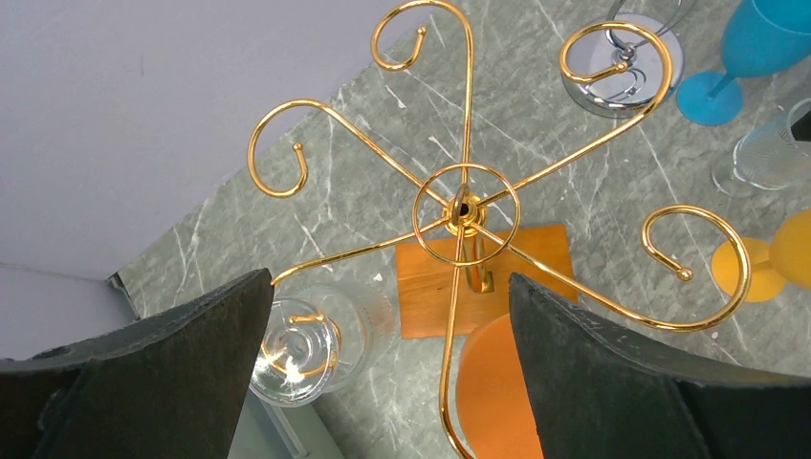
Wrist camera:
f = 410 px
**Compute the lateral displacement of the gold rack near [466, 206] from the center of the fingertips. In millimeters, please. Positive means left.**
-37

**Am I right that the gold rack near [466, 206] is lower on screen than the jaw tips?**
no

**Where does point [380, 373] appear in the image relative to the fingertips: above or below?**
below

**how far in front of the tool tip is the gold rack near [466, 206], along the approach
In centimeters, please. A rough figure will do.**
6

